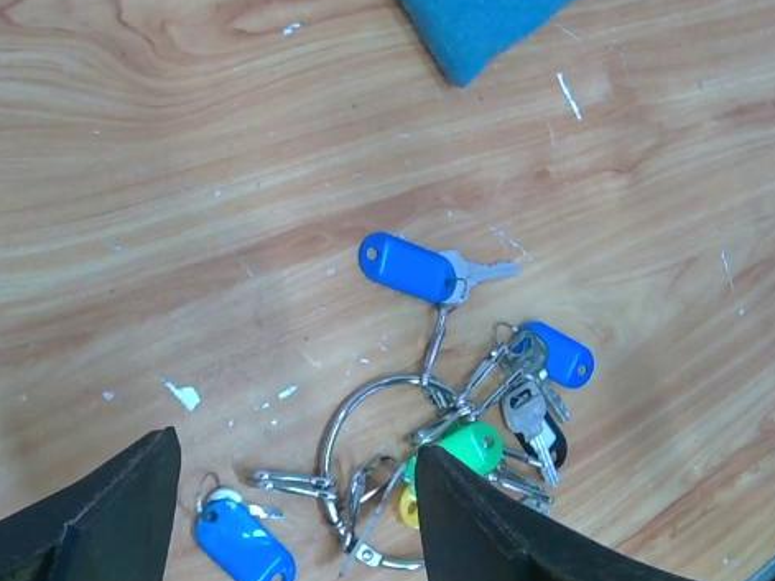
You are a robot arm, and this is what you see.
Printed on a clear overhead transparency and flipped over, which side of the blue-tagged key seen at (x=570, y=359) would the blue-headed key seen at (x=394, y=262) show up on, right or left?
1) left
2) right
2
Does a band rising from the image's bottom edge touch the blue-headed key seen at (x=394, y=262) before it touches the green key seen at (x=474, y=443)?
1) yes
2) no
2
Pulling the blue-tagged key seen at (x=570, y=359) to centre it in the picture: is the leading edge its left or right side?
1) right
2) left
2
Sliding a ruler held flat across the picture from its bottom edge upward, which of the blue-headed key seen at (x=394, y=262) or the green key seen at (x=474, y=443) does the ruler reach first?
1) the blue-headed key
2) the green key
2
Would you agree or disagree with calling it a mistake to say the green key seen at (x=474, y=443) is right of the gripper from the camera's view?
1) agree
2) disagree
2
